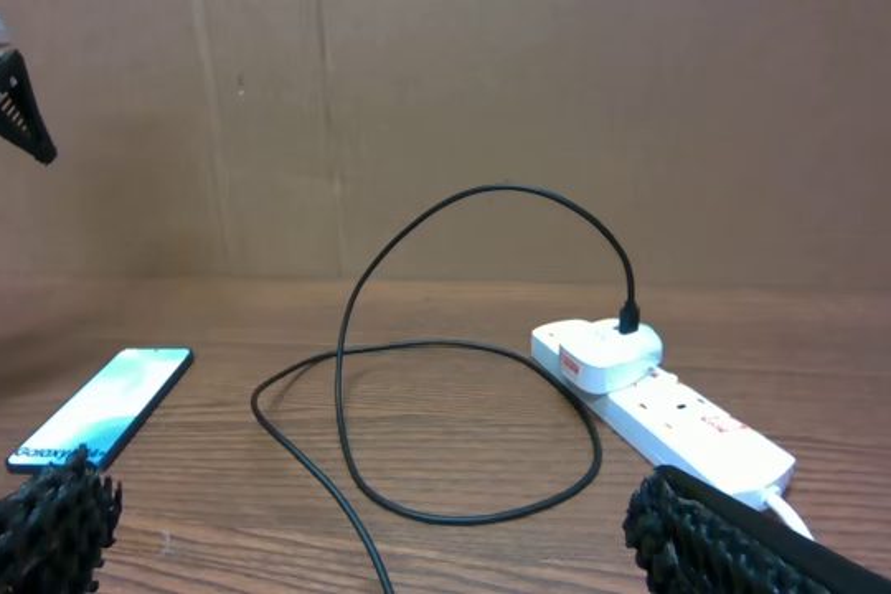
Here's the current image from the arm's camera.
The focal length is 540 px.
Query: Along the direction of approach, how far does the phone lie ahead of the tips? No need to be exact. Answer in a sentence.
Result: The remaining forward travel before the fingers are even with the phone is 26 cm.
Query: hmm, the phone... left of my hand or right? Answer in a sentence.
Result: In the photo, the phone is found to the left of the gripper.
